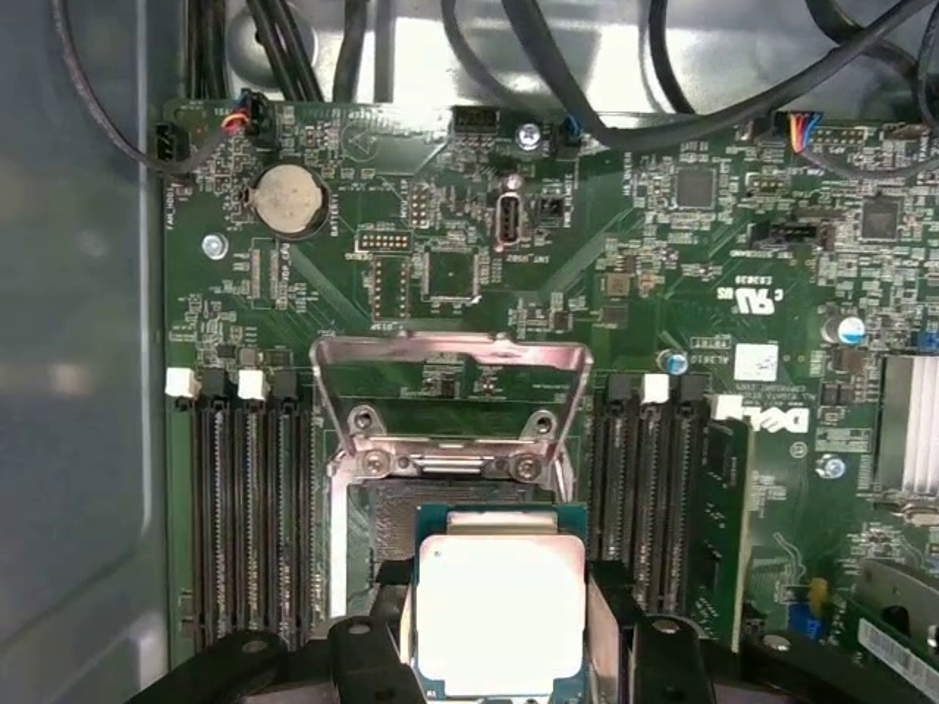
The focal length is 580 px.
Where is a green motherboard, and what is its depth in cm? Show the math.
Position in the image: (719, 270)
Endpoints: (200, 383), (885, 373)
Apparent span = √((885 - 200)² + (383 - 373)²) = 685 px
Real span ≈ 21.0 cm
Depth = focal length · real span / apparent span = 580 · 21.0 / 685 = 17.8 cm
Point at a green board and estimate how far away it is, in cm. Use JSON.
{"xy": [643, 255], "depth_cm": 18.0}
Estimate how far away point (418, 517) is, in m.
0.145
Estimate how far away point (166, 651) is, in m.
0.189
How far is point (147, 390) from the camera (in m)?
0.176
